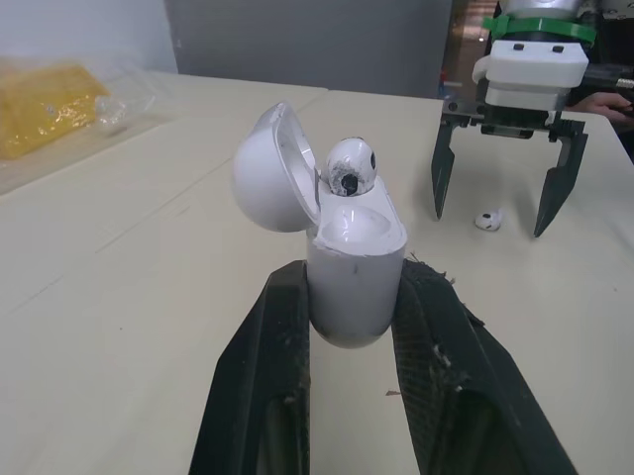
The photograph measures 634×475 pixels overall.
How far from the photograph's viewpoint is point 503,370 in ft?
0.206

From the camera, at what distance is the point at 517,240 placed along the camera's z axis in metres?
0.275

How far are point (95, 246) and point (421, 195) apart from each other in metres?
0.254

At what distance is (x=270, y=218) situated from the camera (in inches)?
3.07

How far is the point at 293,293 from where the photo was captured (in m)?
0.073

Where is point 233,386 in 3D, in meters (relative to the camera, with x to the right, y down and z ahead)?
(-0.013, 0.023, 0.061)

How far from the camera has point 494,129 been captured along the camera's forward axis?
249mm

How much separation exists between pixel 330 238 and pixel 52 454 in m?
0.173

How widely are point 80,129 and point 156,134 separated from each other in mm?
83

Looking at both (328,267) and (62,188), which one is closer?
(328,267)

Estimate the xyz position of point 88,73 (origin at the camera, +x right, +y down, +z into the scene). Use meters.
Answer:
(-0.271, -0.194, 0.457)

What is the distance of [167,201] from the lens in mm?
336

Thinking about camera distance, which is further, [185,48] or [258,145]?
[185,48]

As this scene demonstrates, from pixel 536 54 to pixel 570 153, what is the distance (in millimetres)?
83

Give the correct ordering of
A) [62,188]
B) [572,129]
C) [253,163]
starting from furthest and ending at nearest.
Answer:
1. [62,188]
2. [572,129]
3. [253,163]

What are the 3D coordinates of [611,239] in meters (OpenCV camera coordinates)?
(0.211, 0.002, 0.277)

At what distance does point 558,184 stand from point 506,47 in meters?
0.102

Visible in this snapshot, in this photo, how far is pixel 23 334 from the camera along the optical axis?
217mm

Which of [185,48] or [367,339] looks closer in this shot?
[367,339]

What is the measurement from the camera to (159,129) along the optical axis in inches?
18.37

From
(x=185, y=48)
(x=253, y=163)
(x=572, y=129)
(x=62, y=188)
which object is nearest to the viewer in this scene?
(x=253, y=163)

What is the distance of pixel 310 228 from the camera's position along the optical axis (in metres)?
0.078
